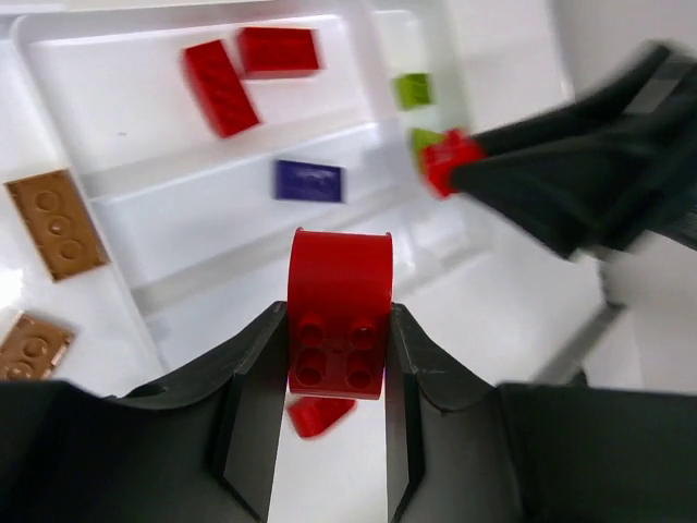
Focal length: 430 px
Which is closest to the camera between the spot at <195, 363> and the spot at <101, 288>? -> The spot at <195, 363>
Quick one: the spot at <378, 221> or the spot at <59, 368>, which is farther out from the camera? -> The spot at <378, 221>
Depth of the spot at <10, 411> from the viewer? -> 0.033 m
Would you say the spot at <326, 156> sits under 0.18 m away from the camera? -> No
